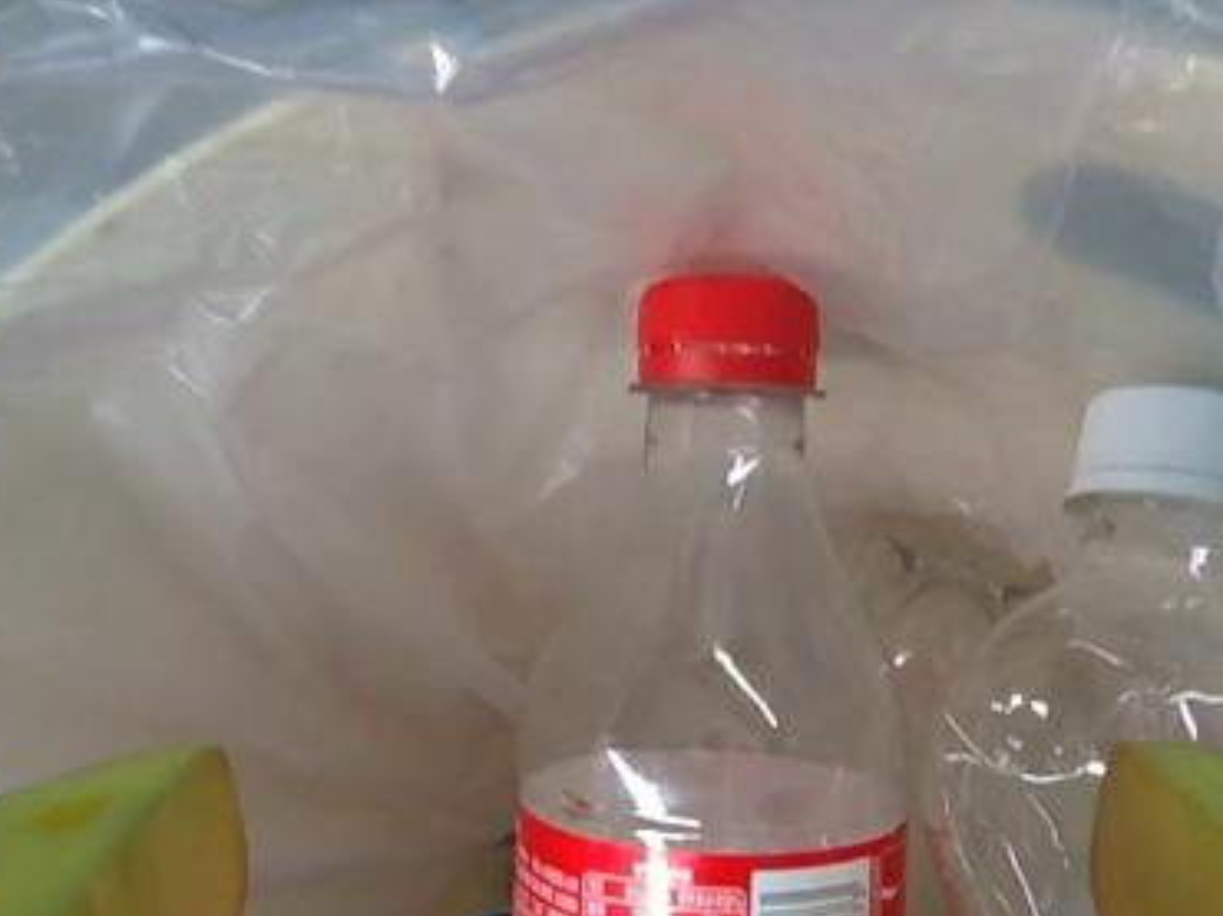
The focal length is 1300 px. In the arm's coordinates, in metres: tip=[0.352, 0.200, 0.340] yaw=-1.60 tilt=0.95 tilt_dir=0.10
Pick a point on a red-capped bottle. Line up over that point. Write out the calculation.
Red-capped bottle: at (709, 782)
Spot straight below the gripper: (789, 898)
Error right in the image ≈ -0.011 m
Error up in the image ≈ 0.016 m
Image right, in the arm's axes = (cos(yaw), sin(yaw)) = (cos(-1.60), sin(-1.60)) = (-0.029, -1.000)
Image up, in the arm's axes = (-sin(yaw), cos(yaw)) = (1.000, -0.029)
Move = error right · image right + error up · image up = -0.011 · (-0.029, -1.000) + 0.016 · (1.000, -0.029) = (0.016, 0.011) m
Goal = tip + move = (0.352, 0.200) + (0.016, 0.011) = (0.368, 0.211) m
Length of the move = √(0.016² + 0.011²) = 0.019 m
Lined up before the move (within 0.02 m)? 0.019 < 0.02, so yes
